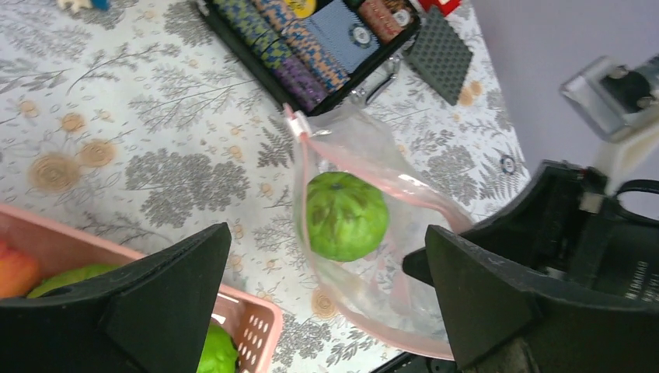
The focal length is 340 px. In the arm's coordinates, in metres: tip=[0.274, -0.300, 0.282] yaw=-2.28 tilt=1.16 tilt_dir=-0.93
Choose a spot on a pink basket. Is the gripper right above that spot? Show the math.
Pink basket: at (64, 249)
Going straight down, the gripper lands at: (223, 254)
Error right in the image ≈ -0.149 m
Error up in the image ≈ 0.001 m
Image right, in the arm's axes = (cos(yaw), sin(yaw)) = (cos(-2.28), sin(-2.28)) = (-0.651, -0.759)
Image up, in the arm's axes = (-sin(yaw), cos(yaw)) = (0.759, -0.651)
Move = error right · image right + error up · image up = -0.149 · (-0.651, -0.759) + 0.001 · (0.759, -0.651) = (0.098, 0.112) m
Target = tip + move = (0.274, -0.300) + (0.098, 0.112) = (0.372, -0.188) m
Distance to move = √(0.098² + 0.112²) = 0.149 m
Lined up (within 0.02 m)? 0.149 ≥ 0.02, so no
